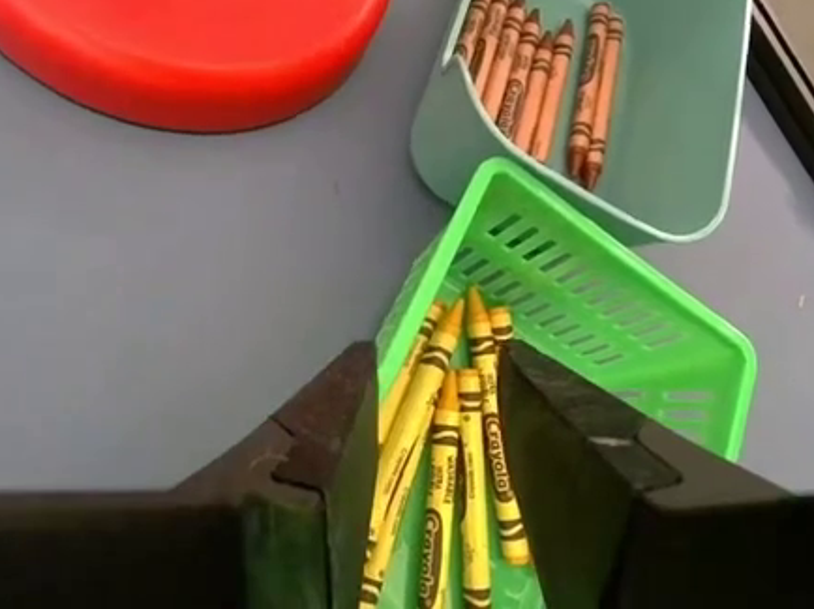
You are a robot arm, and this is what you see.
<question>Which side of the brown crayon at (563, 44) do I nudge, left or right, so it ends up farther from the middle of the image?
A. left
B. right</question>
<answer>A</answer>
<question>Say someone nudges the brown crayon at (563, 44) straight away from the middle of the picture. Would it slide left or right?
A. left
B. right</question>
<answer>B</answer>
